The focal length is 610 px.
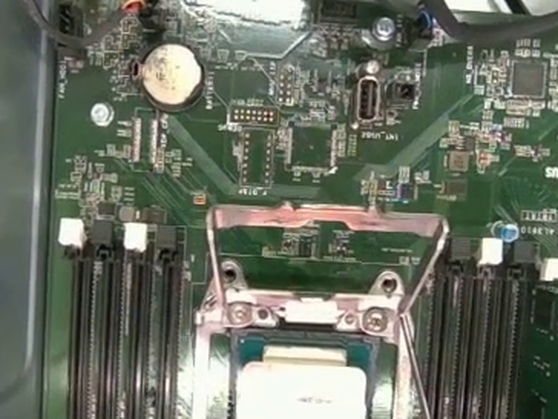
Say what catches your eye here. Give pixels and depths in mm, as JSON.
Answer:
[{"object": "small flat square silvery cpu", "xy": [296, 402], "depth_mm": 205}]

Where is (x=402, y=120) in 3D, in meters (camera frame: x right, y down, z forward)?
(0.043, -0.031, 0.214)

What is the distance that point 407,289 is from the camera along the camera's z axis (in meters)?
0.213

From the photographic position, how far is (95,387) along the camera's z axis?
0.210m

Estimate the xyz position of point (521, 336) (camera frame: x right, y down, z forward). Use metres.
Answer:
(0.085, 0.045, 0.209)

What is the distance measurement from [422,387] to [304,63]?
0.121 meters

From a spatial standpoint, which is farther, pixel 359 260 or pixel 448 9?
pixel 359 260

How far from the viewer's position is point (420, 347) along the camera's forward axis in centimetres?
21.2

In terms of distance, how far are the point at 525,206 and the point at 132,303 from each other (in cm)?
14.2

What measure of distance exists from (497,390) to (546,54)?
0.120 metres

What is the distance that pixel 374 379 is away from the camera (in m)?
0.209

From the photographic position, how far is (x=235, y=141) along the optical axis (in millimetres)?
213

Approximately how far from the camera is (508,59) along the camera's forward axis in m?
0.214

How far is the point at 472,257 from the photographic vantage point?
208 mm

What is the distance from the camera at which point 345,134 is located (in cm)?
21.3

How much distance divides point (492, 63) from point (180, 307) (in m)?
0.139

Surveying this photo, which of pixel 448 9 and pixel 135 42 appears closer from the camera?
pixel 448 9

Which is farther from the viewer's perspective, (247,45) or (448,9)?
(247,45)
